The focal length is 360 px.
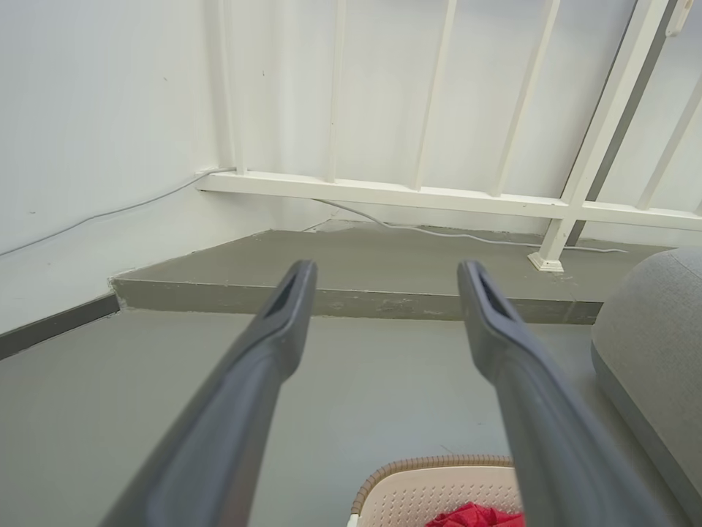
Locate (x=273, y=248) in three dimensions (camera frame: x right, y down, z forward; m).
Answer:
(-0.189, -0.037, 0.890)

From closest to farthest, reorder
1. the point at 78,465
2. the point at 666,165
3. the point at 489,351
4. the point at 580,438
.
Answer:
the point at 580,438 → the point at 489,351 → the point at 78,465 → the point at 666,165

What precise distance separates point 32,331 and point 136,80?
0.487 meters

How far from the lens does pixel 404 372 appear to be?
0.692 metres

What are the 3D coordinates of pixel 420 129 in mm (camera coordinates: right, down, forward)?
(188, -365, 953)

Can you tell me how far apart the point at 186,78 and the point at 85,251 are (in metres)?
0.365

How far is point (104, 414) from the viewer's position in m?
0.577

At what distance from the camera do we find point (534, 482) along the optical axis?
60 millimetres

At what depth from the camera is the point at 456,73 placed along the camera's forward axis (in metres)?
0.872

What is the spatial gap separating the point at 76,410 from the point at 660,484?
909 mm

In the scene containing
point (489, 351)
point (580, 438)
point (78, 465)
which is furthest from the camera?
point (78, 465)

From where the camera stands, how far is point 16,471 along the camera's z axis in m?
0.495

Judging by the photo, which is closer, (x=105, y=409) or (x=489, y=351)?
(x=489, y=351)

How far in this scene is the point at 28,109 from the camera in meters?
0.518

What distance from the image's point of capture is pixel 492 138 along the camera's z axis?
0.966 meters

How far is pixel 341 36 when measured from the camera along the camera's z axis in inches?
24.67

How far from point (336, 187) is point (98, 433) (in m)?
0.593

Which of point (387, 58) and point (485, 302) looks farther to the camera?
point (387, 58)

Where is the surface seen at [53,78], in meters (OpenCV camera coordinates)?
(-0.437, -0.271, 0.520)

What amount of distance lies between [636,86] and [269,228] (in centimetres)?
102.4

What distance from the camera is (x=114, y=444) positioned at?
0.540 m

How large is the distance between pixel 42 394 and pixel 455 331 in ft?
2.509

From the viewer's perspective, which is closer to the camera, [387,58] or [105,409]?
[105,409]
